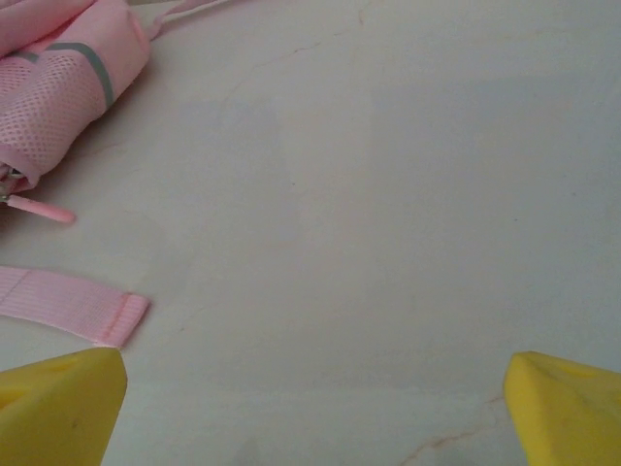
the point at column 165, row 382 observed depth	6.1in.
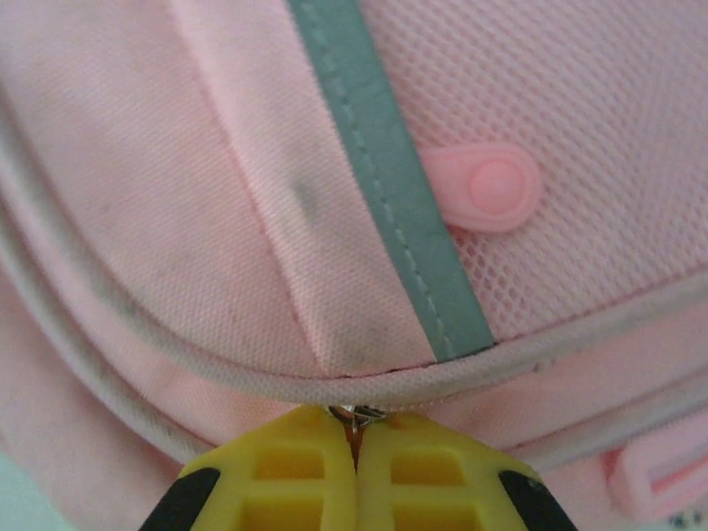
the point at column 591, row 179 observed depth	2.7in.
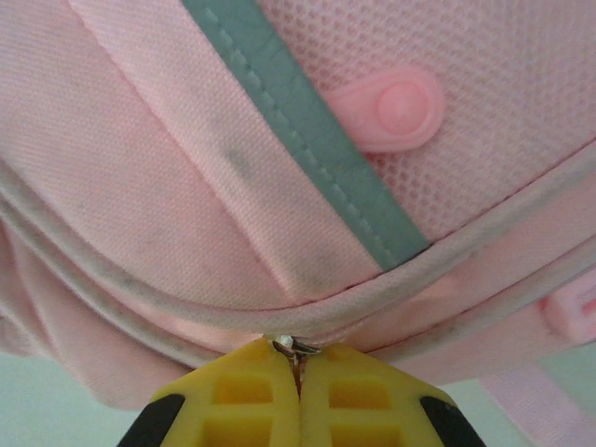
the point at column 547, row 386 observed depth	6.4in.
